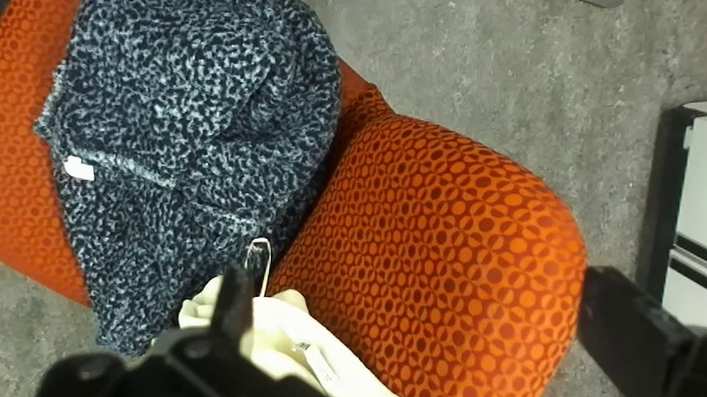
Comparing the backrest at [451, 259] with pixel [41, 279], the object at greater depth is pixel [41, 279].
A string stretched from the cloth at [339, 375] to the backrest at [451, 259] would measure 15 cm.
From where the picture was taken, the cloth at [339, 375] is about 56 cm away.
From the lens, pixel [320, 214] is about 73 cm away.
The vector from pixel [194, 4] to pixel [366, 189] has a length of 29 cm.
